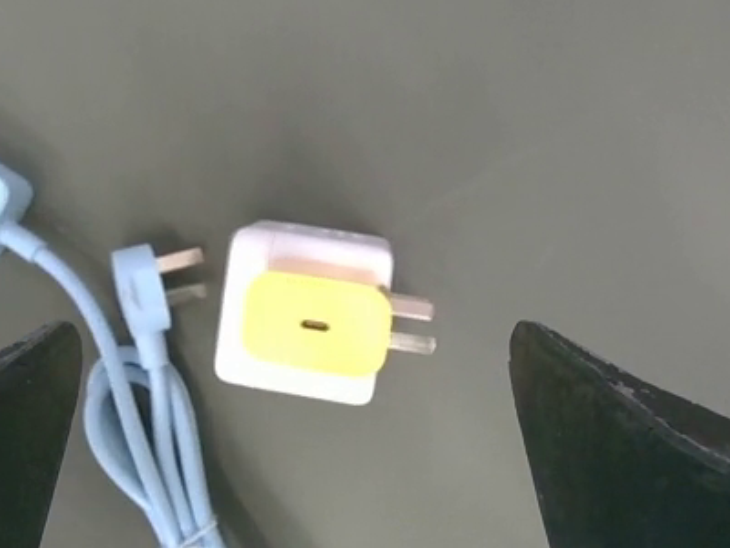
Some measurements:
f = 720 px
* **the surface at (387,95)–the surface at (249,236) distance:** 9.1 cm
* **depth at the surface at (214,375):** 31.3 cm
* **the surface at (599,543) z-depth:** 10.9 cm
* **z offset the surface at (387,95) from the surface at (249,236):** 4.6 cm
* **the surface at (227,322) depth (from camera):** 25.4 cm
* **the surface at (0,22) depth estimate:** 29.3 cm
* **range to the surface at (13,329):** 31.1 cm
